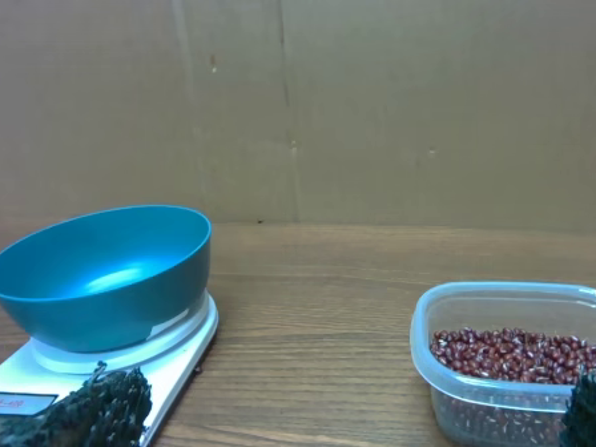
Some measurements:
Q: From the middle of the image, which direction, right or left, should a sideways sweep go so that it reaches the border having never met the container near 496,414?
A: Left.
Q: If the right half of the photo were blacked out, could you still see the part of the white scale near 44,371?
A: Yes.
